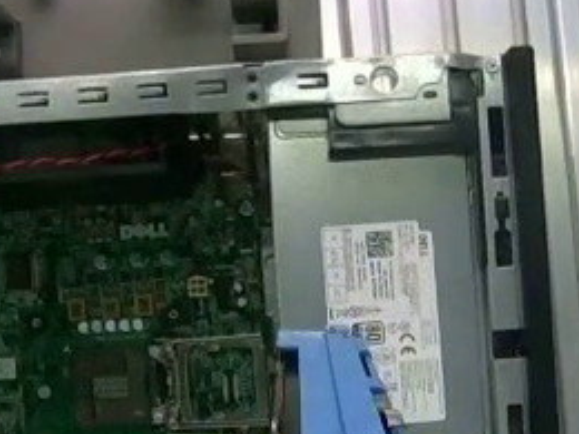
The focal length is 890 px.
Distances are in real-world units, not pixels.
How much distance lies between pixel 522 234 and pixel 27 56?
305 millimetres

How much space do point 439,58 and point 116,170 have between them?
0.423 ft

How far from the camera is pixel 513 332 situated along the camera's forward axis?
329mm

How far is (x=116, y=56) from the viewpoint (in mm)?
503

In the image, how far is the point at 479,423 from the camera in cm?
33.3

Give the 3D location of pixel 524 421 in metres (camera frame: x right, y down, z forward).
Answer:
(0.088, 0.077, 0.326)

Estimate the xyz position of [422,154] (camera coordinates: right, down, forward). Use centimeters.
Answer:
(5.1, -2.4, 34.5)

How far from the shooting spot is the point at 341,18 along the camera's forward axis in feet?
1.69

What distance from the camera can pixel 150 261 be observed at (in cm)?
47.9

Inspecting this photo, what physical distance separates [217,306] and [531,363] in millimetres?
198

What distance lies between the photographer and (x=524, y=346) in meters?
0.33

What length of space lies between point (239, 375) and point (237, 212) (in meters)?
0.09

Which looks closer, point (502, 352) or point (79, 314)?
point (502, 352)

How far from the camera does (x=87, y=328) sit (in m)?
0.47

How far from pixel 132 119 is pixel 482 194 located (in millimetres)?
135

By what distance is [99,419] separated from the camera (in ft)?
1.54

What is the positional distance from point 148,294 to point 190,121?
0.14m

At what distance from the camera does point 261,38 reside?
18.39 inches

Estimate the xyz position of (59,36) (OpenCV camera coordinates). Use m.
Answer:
(-0.129, -0.100, 0.503)
